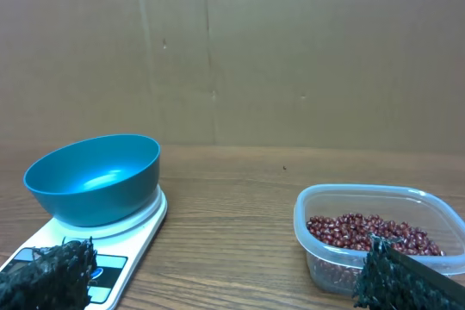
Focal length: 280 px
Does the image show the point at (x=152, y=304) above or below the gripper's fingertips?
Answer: Below.
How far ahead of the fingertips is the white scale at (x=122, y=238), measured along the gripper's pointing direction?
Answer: 7.7 inches.
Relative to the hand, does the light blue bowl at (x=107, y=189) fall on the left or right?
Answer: Left.
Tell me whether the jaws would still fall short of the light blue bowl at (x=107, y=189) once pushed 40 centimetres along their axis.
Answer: No.
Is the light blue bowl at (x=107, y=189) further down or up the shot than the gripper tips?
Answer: Up.
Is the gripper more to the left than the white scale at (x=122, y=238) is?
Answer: No.
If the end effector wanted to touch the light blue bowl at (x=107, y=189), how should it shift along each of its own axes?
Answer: Left: 5.4 inches, down: 3.6 inches, forward: 7.4 inches.
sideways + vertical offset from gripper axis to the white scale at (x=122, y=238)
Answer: Left: 5.3 inches, down: 6.5 inches.
